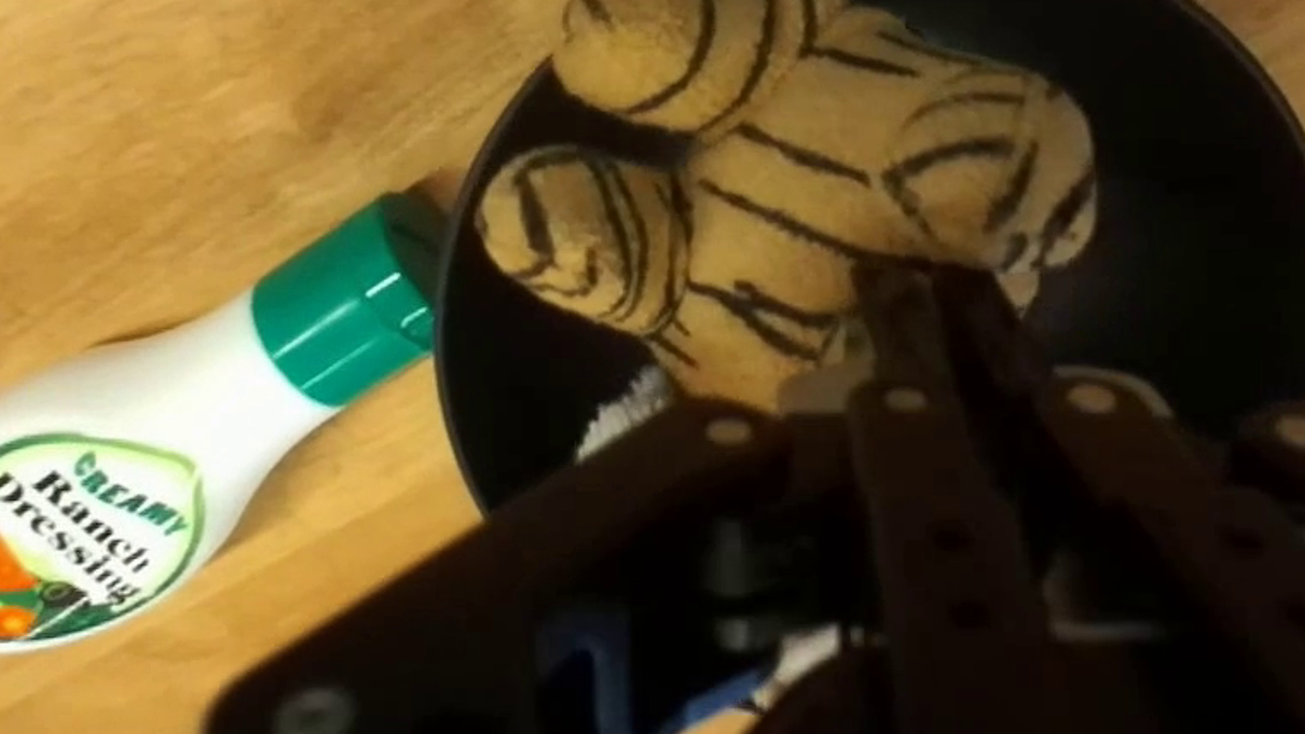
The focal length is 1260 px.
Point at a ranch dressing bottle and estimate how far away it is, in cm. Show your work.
Location: (88, 484)
Opposite edges: (138, 340), (232, 525)
Span in pixels = √((232 - 138)² + (525 - 340)²) = 208 px
Physical span ≈ 4.8 cm
Depth = focal length · physical span / span in pixels = 1260 · 4.8 / 208 = 29.1 cm
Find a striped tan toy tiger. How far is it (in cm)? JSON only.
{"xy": [971, 192], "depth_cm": 16.8}
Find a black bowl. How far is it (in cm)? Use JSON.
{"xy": [1192, 304], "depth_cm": 26.5}
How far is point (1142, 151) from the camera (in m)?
0.261
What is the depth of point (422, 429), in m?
0.322
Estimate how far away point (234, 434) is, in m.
0.280
